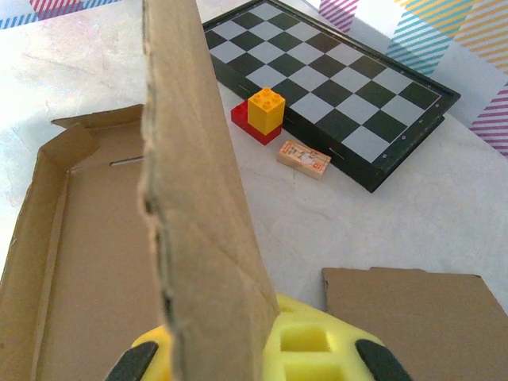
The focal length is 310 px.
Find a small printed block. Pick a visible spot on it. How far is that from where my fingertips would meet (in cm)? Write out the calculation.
Where the fingertips would meet: at (255, 309), depth ~ 9.3 cm
Small printed block: at (295, 155), depth ~ 37.7 cm
Forward = object depth - fingertip depth = 37.7 - 9.3 = 28.4 cm
Right of the fingertips ~ 5.3 cm
Down from the fingertips ~ -7.9 cm
Total distance = sqrt(forward**2 + right**2 + down**2) = sqrt(28.4**2 + 5.3**2 + (-7.9)**2) = 30.0 cm
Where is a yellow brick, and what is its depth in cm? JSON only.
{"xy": [265, 109], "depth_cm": 35.8}
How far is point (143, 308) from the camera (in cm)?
29.3
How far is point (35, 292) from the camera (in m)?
0.285
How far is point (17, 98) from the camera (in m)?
0.446
